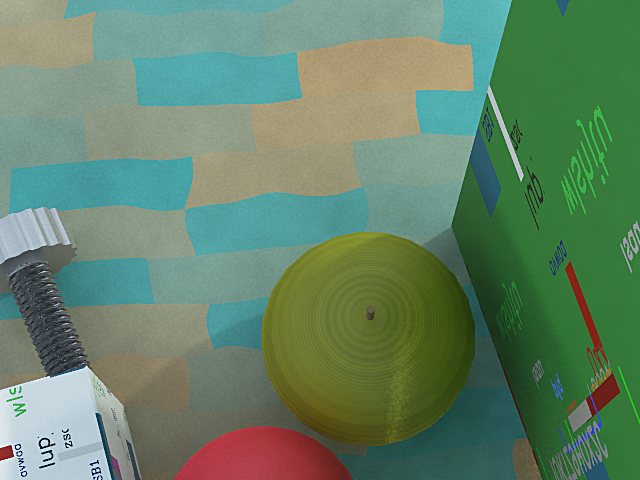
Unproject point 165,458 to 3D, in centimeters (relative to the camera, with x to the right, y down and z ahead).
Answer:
(-5.4, 7.7, 50.0)

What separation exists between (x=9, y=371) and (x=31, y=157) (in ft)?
0.267

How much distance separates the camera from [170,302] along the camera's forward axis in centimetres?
51.5

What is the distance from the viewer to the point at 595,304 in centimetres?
34.8

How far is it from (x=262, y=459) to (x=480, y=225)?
0.342ft

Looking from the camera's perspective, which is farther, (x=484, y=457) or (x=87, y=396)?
(x=484, y=457)

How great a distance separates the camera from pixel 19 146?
53.2cm

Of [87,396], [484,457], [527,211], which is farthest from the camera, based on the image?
[484,457]

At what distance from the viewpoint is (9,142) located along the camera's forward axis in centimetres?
53.3

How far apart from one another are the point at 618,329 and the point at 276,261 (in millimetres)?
205

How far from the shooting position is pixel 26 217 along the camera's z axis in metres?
0.487

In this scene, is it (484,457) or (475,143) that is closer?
(475,143)

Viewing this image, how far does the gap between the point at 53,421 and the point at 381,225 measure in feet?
0.503

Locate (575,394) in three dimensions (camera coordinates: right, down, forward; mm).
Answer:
(72, 44, 401)

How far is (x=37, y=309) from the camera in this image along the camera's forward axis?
48.9cm

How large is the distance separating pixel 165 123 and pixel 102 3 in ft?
0.183

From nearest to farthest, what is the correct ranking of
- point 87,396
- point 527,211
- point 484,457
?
point 527,211, point 87,396, point 484,457

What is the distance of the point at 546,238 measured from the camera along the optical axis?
377 millimetres

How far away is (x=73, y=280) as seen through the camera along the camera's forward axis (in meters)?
0.518

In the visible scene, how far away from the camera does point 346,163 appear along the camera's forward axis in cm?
52.9

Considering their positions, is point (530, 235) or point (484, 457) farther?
point (484, 457)

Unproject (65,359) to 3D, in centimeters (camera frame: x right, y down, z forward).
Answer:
(-8.7, 4.1, 48.4)
